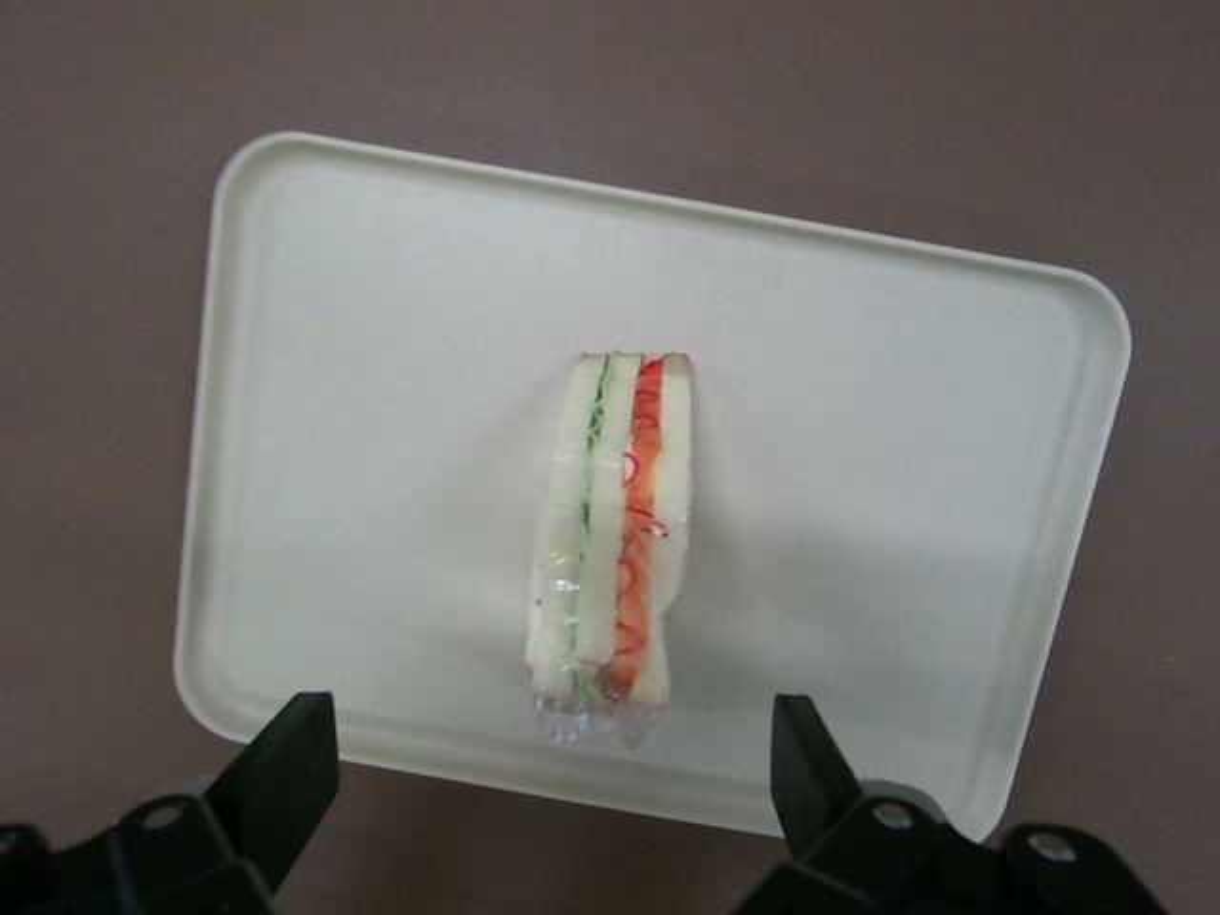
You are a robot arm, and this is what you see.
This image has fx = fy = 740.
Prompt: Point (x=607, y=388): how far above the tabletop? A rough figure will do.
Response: Approx. 3cm

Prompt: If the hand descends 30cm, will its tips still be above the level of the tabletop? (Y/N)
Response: N

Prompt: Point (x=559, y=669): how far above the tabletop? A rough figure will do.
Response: Approx. 7cm

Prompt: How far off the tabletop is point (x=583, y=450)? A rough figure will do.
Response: Approx. 5cm

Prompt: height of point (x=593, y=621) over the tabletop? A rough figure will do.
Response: Approx. 7cm

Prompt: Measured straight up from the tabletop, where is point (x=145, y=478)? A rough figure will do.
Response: Approx. 0cm

